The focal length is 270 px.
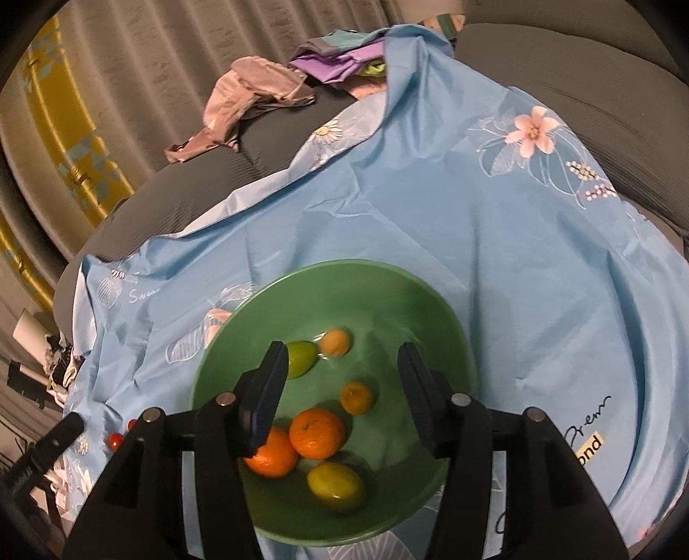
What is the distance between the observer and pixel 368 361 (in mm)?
221

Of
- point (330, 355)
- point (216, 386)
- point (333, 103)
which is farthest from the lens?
point (333, 103)

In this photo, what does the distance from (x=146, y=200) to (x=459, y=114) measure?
0.706 metres

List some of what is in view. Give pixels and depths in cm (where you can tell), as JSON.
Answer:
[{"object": "yellow lemon", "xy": [336, 484], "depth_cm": 13.4}, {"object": "light blue flowered cloth", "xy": [495, 241], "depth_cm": 25.4}, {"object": "green bowl", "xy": [430, 310], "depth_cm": 16.5}, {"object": "grey sofa", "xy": [581, 64]}]

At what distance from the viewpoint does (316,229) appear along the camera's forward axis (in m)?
0.377

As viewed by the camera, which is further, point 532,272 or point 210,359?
point 532,272

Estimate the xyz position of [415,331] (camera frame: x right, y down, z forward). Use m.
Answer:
(0.055, 0.040, 0.203)

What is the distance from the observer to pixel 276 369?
9.5cm

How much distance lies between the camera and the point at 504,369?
0.565 ft

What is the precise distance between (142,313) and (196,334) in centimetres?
25.7

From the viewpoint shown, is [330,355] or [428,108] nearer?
[330,355]

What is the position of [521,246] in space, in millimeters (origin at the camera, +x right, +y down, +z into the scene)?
(205, -41, 257)

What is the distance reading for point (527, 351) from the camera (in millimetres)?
176

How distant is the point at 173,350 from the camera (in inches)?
11.20

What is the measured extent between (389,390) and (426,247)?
6.85 inches

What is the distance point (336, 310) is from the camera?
232 millimetres

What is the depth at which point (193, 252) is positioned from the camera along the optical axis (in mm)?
497

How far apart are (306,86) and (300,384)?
53.3 cm
